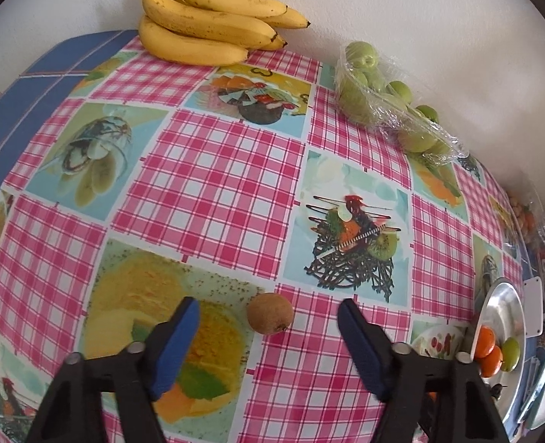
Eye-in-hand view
lens-to-brown kiwi near x=269, y=313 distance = 0.121m
the spot at x=279, y=134 → the brown kiwi near x=269, y=313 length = 0.152m
3D distance between the spot at x=224, y=359 and the spot at x=247, y=50 = 0.306m
the spot at x=224, y=359 depth from viewpoint = 0.124m
depth at the spot at x=317, y=260 = 0.165m
the spot at x=279, y=134/the spot at x=119, y=362 closer to camera = the spot at x=119, y=362
excess range of the spot at x=286, y=59 relative to the spot at x=247, y=50 = 0.050m
the spot at x=247, y=72 camera distance = 0.240m
